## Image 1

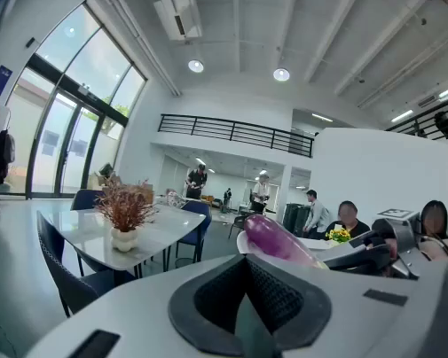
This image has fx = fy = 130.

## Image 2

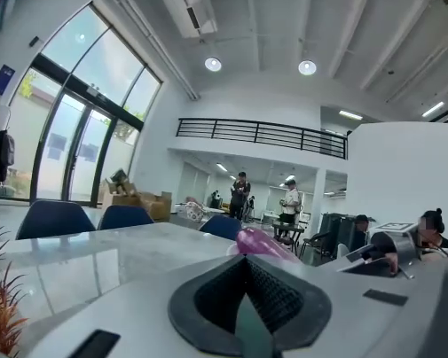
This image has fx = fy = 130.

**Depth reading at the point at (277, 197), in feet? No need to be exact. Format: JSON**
{"result_ft": 22}

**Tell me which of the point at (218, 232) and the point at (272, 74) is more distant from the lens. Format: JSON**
{"result": "point at (272, 74)"}

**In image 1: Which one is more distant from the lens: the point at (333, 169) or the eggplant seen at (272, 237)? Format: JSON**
{"result": "point at (333, 169)"}

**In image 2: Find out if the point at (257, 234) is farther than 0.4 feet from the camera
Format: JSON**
{"result": true}

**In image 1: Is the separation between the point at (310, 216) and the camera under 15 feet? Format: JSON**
{"result": true}

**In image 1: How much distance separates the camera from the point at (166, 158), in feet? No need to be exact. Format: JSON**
{"result_ft": 21}

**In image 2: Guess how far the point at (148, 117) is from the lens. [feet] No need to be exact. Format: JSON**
{"result_ft": 13}

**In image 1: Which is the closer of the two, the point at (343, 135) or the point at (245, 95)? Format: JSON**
{"result": "point at (343, 135)"}

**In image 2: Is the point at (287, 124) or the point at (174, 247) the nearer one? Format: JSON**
{"result": "point at (174, 247)"}

